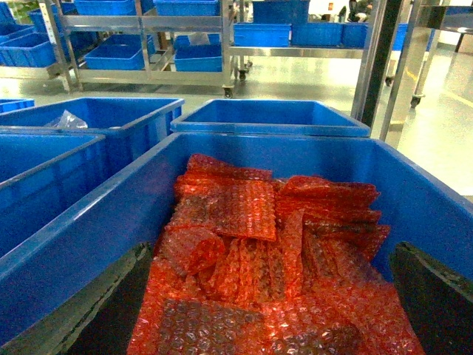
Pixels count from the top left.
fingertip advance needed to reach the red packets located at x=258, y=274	14 cm.
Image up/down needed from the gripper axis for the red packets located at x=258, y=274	Down.
